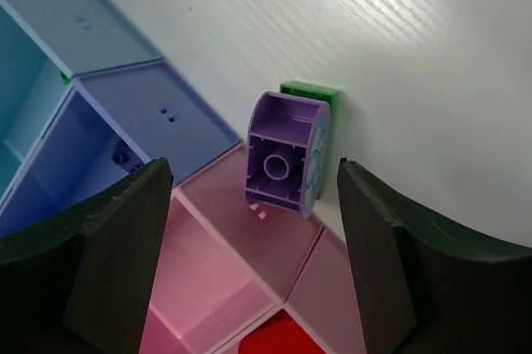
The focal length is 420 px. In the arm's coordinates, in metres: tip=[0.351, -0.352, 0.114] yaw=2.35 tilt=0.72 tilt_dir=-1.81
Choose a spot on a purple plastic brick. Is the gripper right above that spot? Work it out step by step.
Purple plastic brick: pixel (288, 127)
Where the gripper would land: (308, 128)
Error right in the image: about -0.010 m
Error up in the image: about 0.000 m
Image right, in the arm's axes = (cos(yaw), sin(yaw)) = (cos(2.35), sin(2.35)) = (-0.703, 0.711)
Image up, in the arm's axes = (-sin(yaw), cos(yaw)) = (-0.711, -0.703)
Move = error right * image right + error up * image up = -0.010 * (-0.703, 0.711) + 0.000 * (-0.711, -0.703) = (0.007, -0.007) m
Target = tip + move = (0.351, -0.352) + (0.007, -0.007) = (0.358, -0.359) m
Length of the move = sqrt(0.007^2 + (-0.007)^2) = 0.010 m
Lined up (within 0.02 m)? 0.010 < 0.02, so yes
